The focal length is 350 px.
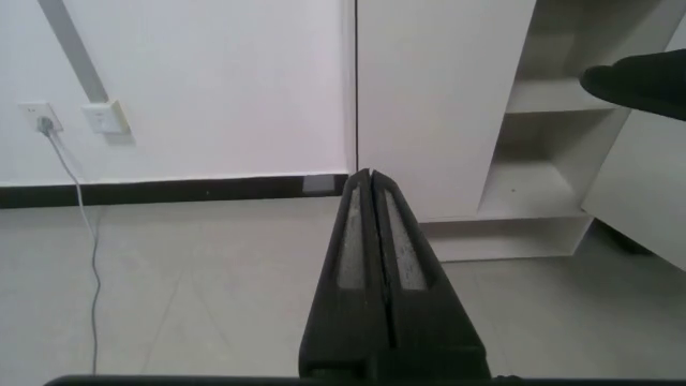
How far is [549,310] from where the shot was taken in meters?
0.681

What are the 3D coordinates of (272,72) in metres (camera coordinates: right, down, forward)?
(-0.138, -0.260, 0.718)

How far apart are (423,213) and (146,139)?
0.643 metres

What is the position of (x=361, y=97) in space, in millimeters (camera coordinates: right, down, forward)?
(32, -145, 498)

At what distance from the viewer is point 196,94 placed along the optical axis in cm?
74.1

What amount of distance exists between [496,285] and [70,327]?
2.801 feet

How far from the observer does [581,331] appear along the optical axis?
25.51 inches

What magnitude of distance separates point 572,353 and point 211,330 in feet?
2.189

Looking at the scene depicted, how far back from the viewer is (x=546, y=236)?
79.0 centimetres

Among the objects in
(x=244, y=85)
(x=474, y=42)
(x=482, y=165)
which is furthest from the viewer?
(x=244, y=85)

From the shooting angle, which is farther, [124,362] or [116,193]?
[116,193]

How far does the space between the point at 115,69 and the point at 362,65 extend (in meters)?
0.548

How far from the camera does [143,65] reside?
70.2 cm

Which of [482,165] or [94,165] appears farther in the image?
[94,165]

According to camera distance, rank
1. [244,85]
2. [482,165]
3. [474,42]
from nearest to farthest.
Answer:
[474,42]
[482,165]
[244,85]

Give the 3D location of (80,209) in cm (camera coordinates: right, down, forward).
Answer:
(-65.4, 3.0, 87.4)

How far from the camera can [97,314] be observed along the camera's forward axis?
0.686 meters

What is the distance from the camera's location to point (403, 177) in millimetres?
596

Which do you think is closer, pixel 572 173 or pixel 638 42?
pixel 638 42

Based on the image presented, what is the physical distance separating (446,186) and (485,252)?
25.2 cm

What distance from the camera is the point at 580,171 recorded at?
0.681m

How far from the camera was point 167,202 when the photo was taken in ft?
2.921

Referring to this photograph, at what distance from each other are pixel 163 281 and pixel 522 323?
73.3 cm
